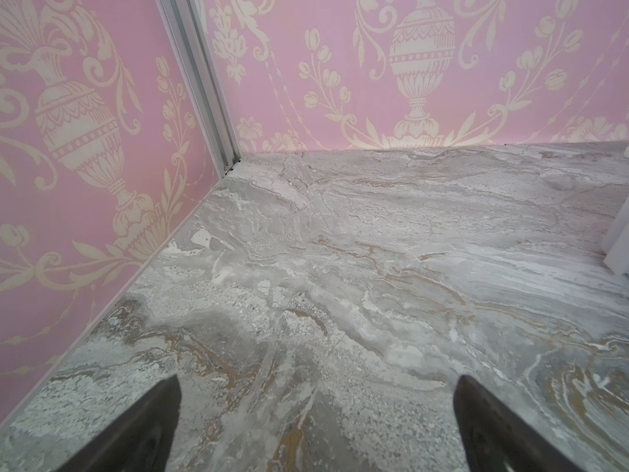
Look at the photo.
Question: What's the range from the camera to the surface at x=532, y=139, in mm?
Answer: 397 mm

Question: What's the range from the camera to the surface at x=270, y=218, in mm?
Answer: 324 mm

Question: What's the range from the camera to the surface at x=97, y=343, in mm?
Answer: 228 mm

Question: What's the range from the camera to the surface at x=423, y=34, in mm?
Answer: 358 mm

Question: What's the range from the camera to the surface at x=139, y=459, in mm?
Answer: 79 mm

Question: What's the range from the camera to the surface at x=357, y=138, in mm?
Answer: 457 mm

